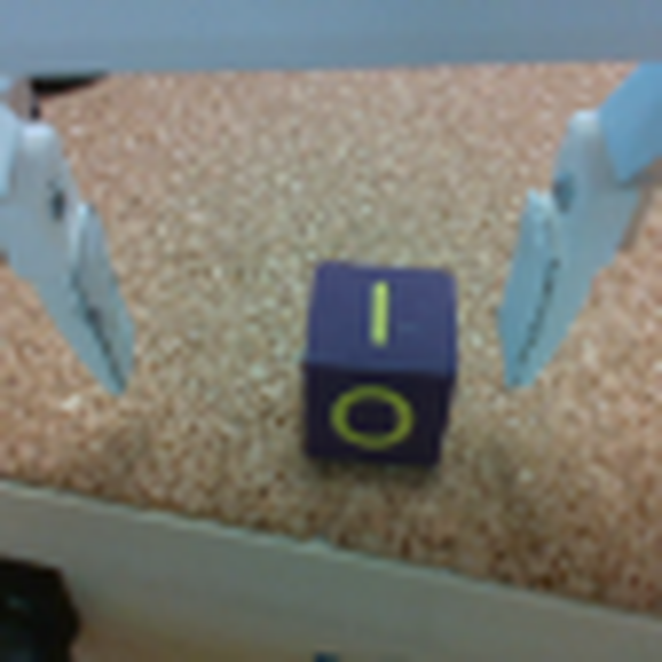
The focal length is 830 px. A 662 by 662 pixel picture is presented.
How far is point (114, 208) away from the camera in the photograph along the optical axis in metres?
0.279

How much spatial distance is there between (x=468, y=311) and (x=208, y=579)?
0.354ft

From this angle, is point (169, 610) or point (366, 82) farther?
point (366, 82)

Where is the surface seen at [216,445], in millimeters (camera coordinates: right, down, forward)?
(-32, 29, 214)

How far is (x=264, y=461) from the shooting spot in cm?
21.1

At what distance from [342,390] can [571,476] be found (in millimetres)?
67

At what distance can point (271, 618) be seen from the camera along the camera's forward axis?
230mm

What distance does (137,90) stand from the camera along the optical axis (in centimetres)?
33.1

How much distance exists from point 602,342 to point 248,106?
16.7cm

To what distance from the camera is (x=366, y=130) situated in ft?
1.047

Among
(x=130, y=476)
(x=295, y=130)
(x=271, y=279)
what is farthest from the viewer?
(x=295, y=130)

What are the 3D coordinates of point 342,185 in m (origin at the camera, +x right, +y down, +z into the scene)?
(0.001, -0.052, 0.294)

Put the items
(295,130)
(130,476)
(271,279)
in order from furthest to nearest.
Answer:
(295,130) > (271,279) > (130,476)

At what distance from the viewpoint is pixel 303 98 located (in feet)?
1.091

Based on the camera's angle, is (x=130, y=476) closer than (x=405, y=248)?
Yes

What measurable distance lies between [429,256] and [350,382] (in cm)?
9.2

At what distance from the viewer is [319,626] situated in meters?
0.227

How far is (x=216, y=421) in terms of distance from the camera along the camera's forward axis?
0.219m

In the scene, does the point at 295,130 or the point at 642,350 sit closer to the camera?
the point at 642,350

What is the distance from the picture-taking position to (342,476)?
209 millimetres

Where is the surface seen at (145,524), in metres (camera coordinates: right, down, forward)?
(-0.048, 0.048, 0.206)

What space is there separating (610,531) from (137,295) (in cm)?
14.8

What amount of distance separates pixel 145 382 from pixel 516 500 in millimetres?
103
